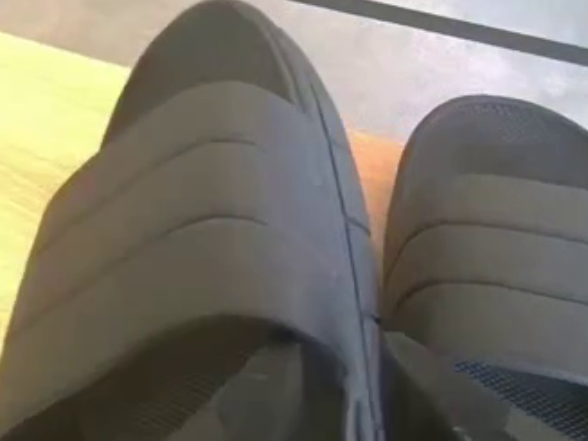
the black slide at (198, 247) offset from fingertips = left by 0.03m, up by 0.02m and forward by 0.01m
